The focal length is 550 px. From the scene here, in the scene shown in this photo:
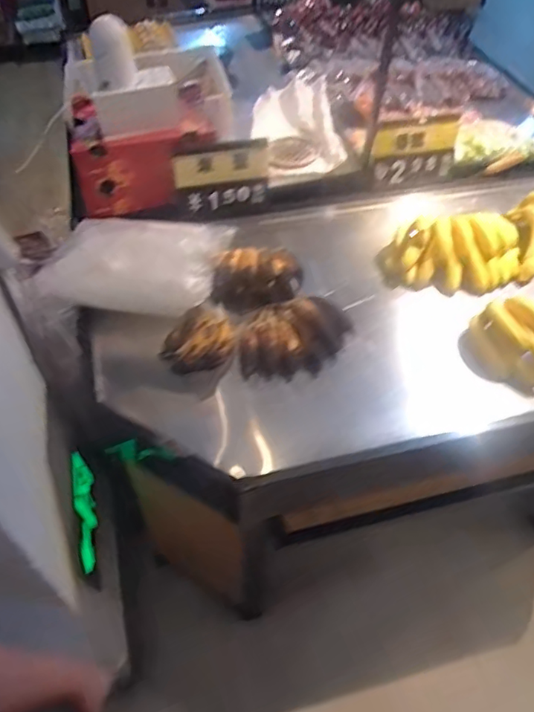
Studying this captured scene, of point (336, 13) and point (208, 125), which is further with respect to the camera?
point (336, 13)

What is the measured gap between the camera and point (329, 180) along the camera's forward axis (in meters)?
1.274

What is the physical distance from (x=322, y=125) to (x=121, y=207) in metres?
0.584

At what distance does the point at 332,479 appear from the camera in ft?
2.870

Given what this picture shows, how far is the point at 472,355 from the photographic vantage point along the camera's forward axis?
1.024 m

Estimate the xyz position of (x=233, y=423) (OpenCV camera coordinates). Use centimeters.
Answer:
(-5.8, 11.8, 95.9)

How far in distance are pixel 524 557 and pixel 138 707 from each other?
3.560ft

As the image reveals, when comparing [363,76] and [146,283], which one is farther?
[363,76]

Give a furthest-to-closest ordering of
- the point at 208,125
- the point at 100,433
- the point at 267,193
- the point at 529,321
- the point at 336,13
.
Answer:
the point at 336,13, the point at 100,433, the point at 267,193, the point at 208,125, the point at 529,321

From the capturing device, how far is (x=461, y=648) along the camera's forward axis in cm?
136.9

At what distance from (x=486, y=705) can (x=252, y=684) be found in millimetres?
557

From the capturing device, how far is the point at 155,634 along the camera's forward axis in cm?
128.5

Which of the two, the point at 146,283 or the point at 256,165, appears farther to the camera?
the point at 256,165

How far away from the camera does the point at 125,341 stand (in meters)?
1.066

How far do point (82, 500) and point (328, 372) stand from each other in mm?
546

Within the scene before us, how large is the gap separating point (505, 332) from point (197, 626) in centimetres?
94.8

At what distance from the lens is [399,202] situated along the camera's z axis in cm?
131.6

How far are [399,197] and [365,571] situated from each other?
970 millimetres

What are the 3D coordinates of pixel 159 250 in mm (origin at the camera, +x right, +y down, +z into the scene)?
(-199, -197, 1015)

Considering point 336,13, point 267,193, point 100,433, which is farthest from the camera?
point 336,13

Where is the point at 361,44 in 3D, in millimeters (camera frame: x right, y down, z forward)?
(277, -915, 1609)

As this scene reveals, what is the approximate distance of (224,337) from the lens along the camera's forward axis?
0.993 m

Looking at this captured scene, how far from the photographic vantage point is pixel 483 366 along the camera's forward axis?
1003 mm
